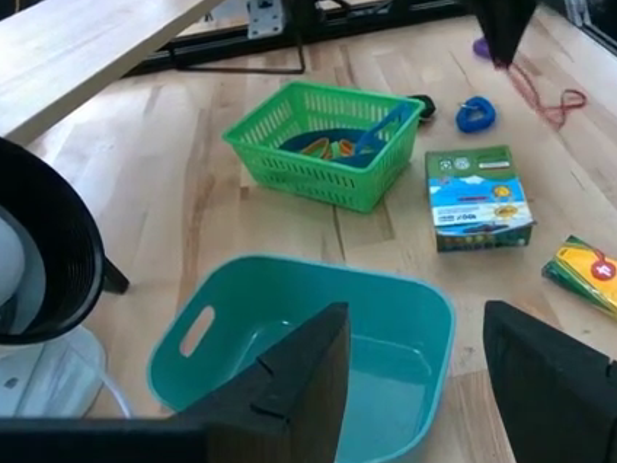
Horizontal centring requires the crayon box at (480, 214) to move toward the left.
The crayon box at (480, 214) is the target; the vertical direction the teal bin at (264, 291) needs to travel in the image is up.
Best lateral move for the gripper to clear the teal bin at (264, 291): right.
